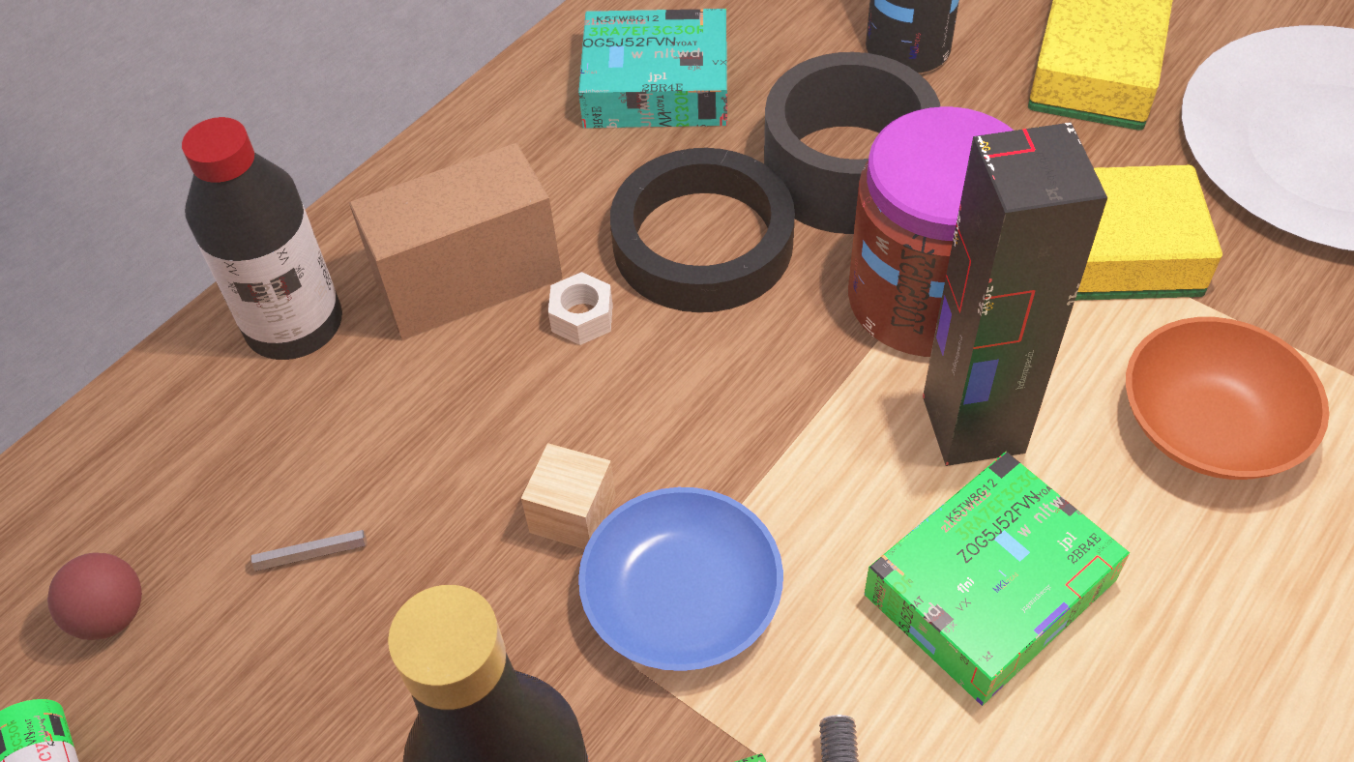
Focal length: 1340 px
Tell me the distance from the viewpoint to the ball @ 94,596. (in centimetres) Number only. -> 59.9
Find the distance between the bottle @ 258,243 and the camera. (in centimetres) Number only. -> 64.7
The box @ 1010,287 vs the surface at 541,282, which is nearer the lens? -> box @ 1010,287
